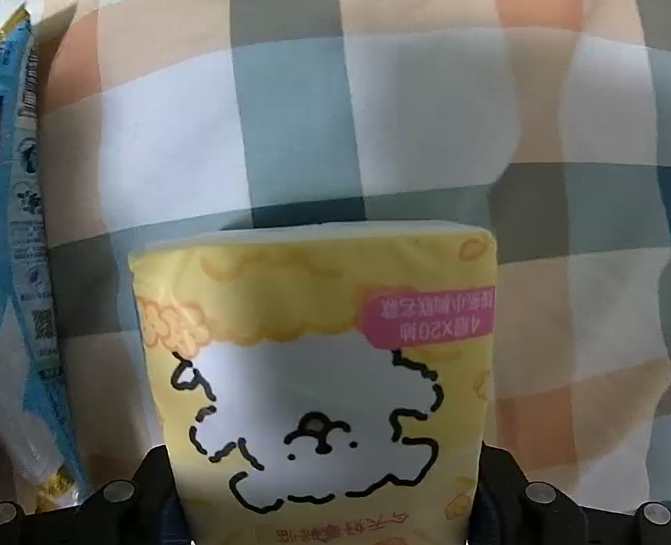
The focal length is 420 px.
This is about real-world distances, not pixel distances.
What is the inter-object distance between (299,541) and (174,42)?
0.130 metres

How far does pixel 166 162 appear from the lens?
0.106 m

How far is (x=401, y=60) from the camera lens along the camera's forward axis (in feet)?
0.332

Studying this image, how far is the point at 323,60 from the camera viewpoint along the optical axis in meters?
0.102

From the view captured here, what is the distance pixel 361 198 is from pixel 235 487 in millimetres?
73

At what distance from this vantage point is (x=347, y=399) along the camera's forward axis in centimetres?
7.2

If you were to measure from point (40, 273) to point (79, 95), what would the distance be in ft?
0.184

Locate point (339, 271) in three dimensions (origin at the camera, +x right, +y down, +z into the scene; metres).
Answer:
(0.001, 0.000, 0.069)

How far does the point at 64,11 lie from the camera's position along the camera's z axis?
0.329 feet

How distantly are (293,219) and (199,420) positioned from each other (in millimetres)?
55

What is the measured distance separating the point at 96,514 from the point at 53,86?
12.4cm

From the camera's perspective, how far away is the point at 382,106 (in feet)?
0.338

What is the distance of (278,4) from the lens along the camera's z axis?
0.099 meters

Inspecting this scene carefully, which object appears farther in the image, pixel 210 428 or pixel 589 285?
pixel 589 285

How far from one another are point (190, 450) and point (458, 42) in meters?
0.117

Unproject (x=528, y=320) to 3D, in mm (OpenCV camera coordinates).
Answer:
(55, 13, 113)

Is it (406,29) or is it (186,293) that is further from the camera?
(406,29)

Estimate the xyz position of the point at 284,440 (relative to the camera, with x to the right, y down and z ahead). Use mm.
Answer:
(-9, 30, 73)

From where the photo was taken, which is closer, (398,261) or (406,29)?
(398,261)

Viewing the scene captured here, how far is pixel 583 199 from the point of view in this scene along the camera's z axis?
106 mm

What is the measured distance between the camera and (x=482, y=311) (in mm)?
71
